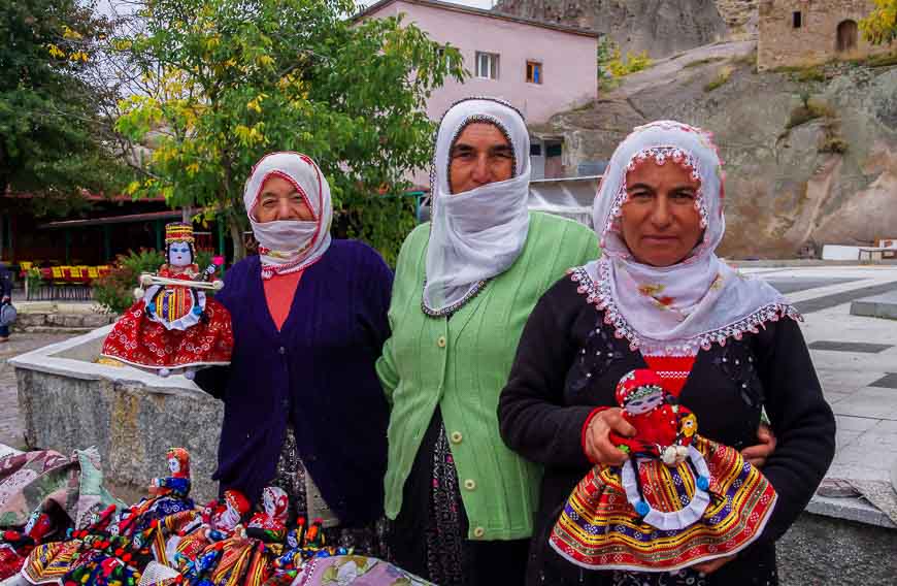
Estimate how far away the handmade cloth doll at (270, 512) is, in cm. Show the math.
Opposite edges: (271, 486), (271, 541)
Real size ≈ 17.0 cm
Size in pixels = 541 - 486 = 55 px
Focal length ≈ 770 px
Distance from the camera = focal length × real size / size in pixels = 770 × 17.0 / 55 = 238.0 cm
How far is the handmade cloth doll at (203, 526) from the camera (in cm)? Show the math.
Opposite edges: (167, 564), (249, 503)
Real size ≈ 33.2 cm
Size in pixels = √((249 - 167)² + (564 - 503)²) = 102 px
Distance from the camera = focal length × real size / size in pixels = 770 × 33.2 / 102 = 250.6 cm
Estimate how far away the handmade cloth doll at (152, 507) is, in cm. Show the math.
Opposite edges: (187, 450), (123, 536)
Real size ≈ 38.5 cm
Size in pixels = √((187 - 123)² + (536 - 450)²) = 107 px
Distance from the camera = focal length × real size / size in pixels = 770 × 38.5 / 107 = 277.1 cm
